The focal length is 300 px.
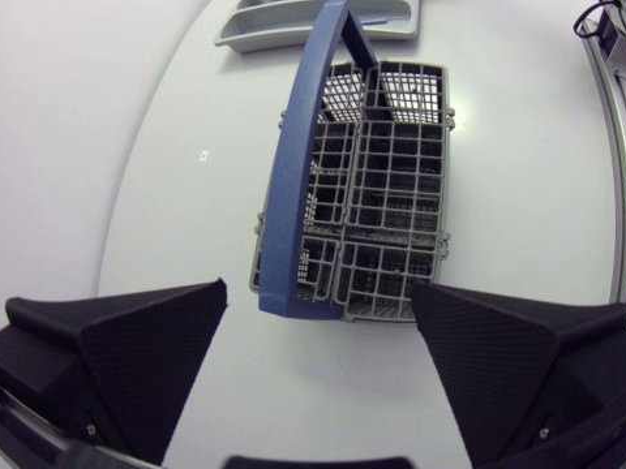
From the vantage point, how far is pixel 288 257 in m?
0.132

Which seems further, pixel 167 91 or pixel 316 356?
pixel 167 91

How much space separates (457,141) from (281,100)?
0.872 feet

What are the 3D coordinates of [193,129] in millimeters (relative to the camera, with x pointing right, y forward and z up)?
(-221, 488, 190)

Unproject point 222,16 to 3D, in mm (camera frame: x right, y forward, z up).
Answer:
(-225, 548, 524)

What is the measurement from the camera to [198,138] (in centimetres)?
47.6

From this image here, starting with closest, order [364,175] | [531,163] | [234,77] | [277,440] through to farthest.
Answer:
[364,175], [531,163], [277,440], [234,77]

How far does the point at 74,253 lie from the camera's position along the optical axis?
48.8 cm

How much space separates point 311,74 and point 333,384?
1.055ft

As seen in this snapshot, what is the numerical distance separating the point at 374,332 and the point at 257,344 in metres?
0.155

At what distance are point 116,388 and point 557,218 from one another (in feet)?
1.248

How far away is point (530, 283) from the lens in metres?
0.255

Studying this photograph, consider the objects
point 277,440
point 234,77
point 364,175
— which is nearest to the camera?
point 364,175

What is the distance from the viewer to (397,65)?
0.225 m

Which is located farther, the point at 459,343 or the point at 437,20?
the point at 437,20

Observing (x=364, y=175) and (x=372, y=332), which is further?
(x=372, y=332)

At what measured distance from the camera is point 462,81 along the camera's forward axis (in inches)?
12.42

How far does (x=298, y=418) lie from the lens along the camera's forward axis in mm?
328

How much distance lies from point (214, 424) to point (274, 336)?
7.71 inches

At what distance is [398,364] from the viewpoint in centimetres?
29.7

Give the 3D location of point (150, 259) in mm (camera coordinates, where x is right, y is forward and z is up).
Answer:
(-291, 475, -50)

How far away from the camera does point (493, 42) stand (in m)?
0.302

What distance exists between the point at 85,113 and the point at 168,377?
0.653m
